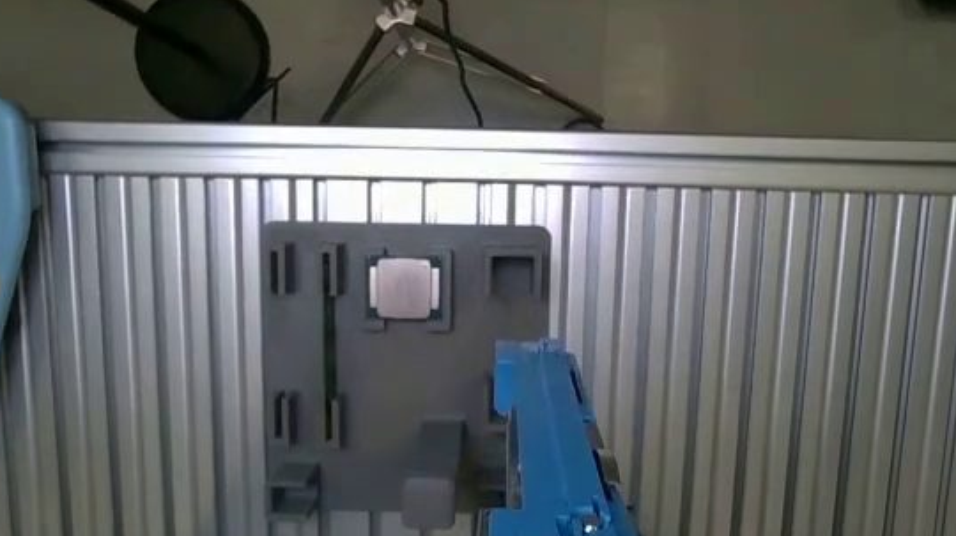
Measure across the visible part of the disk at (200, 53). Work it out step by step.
Physical size: about 21.4 cm
Opposite edges: (135, 53), (269, 53)
Size in pixels = 269 - 135 = 134 px
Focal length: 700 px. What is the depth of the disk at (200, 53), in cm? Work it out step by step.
Distance from the camera = focal length * physical size / size in pixels = 700 * 21.4 / 134 = 111.8 cm
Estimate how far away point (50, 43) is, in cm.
121.8
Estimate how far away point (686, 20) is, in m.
1.269
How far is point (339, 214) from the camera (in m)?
0.503
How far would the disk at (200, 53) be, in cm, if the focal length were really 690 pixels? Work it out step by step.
Distance from the camera = focal length * physical size / size in pixels = 690 * 21.4 / 134 = 110.2 cm
